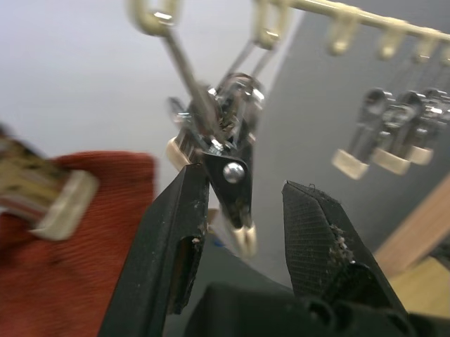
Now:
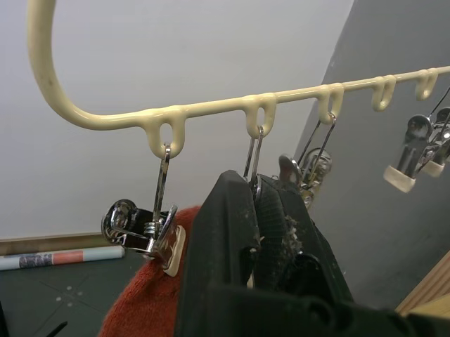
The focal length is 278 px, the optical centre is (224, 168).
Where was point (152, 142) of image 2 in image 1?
moved
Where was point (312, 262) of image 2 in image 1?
on the gripper
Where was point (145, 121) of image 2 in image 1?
moved
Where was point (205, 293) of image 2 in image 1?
on the gripper
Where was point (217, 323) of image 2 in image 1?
on the gripper
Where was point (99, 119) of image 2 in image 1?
moved
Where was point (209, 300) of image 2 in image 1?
on the gripper
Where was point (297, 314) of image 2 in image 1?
on the gripper
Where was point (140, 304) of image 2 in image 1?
moved
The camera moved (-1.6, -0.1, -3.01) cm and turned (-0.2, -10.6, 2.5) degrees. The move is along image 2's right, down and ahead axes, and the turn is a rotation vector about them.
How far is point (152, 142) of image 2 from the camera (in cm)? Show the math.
Match in image 1: it moved, so can't triangulate
Depth: about 10.7 cm
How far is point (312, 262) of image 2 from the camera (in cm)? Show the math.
Match in image 1: it moves with the camera, so can't triangulate
Depth: about 6.3 cm
